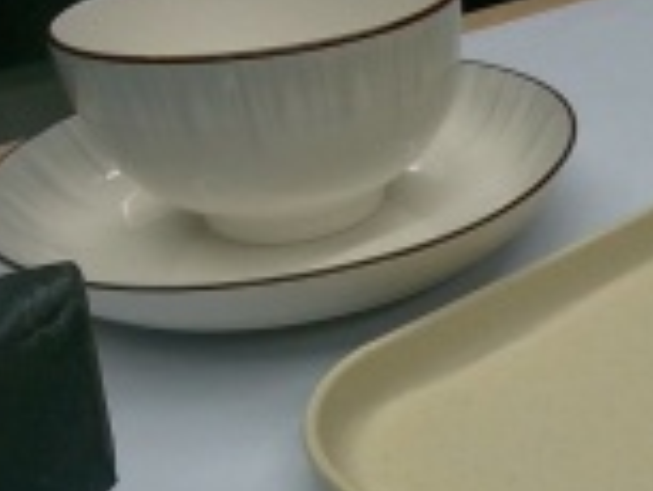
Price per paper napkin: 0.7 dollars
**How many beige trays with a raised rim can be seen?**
Just one

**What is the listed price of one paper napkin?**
One paper napkin is listed at 0.7 dollars.

**What is the Euclidean distance between the bowl at 262,87 and the point at 130,87? A rough figure will do. Tell me briefly.**
Close to 3 cm.

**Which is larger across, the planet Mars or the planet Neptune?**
Neptune is much larger across than Mars.

**Distance of the point at 206,108 from the lens? A rough figure will do. Tell me briefly.**
Approximately 24 cm.

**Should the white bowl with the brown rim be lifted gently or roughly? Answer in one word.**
Gently

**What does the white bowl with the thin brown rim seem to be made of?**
It seems to be made of glazed ceramic.

**Looking at this photo, what's the depth of the bowl at 262,87? A rough figure will do. Tell me briefly.**
About 23 cm from the camera.

